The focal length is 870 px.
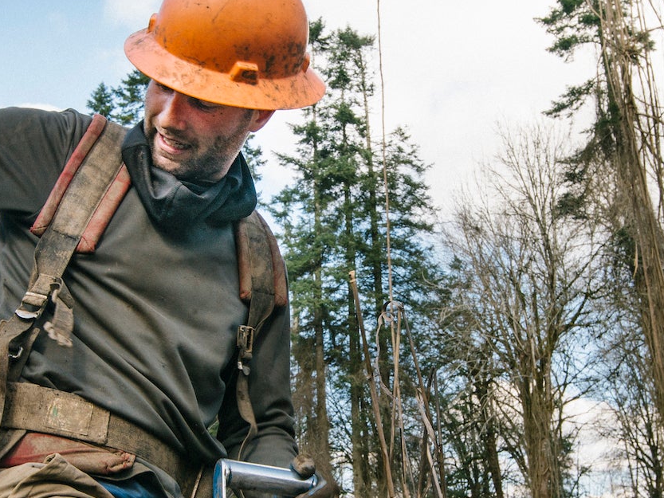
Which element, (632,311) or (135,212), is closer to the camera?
(135,212)

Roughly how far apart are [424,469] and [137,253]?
84 centimetres

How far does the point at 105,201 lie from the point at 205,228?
31cm

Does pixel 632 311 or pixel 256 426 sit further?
pixel 632 311

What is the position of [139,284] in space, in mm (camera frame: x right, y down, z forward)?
(-459, 87, 2060)

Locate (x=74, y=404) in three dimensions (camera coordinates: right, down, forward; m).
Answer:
(-0.54, 0.33, 1.82)

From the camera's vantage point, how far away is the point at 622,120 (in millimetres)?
5213

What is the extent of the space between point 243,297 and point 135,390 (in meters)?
0.49

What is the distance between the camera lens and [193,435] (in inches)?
81.0

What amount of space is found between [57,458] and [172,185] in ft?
2.39

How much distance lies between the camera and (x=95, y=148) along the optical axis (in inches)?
83.9

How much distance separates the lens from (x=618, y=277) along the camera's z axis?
1653 centimetres

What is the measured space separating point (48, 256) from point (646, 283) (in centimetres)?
443

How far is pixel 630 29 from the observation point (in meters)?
5.00

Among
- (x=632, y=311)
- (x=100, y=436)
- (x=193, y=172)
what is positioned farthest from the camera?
(x=632, y=311)

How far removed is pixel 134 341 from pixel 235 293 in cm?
41

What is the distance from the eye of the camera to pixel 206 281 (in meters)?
2.22

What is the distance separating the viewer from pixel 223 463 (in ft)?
6.14

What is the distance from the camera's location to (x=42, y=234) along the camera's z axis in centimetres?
200

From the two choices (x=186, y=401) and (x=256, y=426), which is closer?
(x=186, y=401)

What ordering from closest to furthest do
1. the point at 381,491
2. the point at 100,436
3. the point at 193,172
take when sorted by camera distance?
1. the point at 100,436
2. the point at 193,172
3. the point at 381,491

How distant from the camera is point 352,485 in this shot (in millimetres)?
16751

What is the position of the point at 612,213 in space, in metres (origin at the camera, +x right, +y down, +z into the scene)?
(5.12, -0.64, 15.89)
